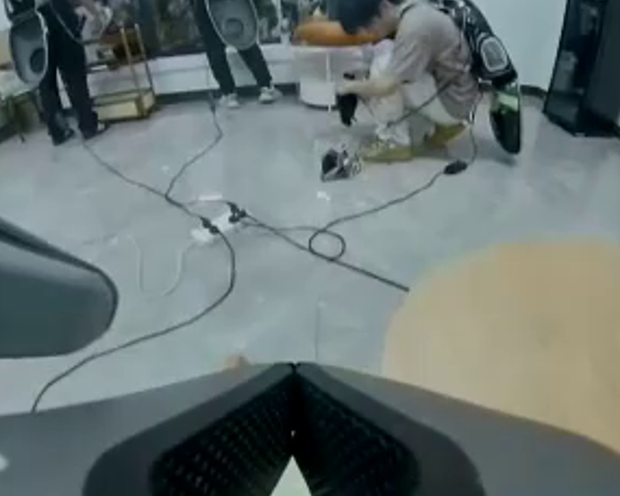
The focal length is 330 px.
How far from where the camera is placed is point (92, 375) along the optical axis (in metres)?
0.735

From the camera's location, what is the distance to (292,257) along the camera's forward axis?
1054 mm

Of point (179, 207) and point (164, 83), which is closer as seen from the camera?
point (179, 207)

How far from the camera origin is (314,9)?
243.3 cm

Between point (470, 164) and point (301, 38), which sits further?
point (301, 38)

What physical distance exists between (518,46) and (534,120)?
33.38 inches

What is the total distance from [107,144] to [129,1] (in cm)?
165.0

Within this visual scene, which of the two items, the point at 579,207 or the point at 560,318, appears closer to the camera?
the point at 560,318

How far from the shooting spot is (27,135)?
7.596 feet

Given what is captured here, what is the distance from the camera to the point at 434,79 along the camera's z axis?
4.299 ft

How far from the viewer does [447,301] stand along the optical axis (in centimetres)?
33.4

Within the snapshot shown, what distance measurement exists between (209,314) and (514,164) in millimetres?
1558

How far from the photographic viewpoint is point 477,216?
1173mm

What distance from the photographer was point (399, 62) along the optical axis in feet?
3.999

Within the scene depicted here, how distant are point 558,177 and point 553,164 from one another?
15.7cm

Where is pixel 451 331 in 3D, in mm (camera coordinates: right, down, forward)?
(135, 82, 306)

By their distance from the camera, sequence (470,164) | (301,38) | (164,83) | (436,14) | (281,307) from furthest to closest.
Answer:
1. (164,83)
2. (301,38)
3. (470,164)
4. (436,14)
5. (281,307)

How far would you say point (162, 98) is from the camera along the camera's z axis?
2530 mm

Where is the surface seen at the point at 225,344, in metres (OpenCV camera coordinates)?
(-0.211, 0.248, 0.813)

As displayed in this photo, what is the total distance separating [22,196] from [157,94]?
5.100 feet

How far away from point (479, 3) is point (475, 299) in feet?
9.403

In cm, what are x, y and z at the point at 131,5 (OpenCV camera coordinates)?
(-165.4, -221.5, 232.1)

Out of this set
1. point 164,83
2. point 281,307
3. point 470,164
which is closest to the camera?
point 281,307
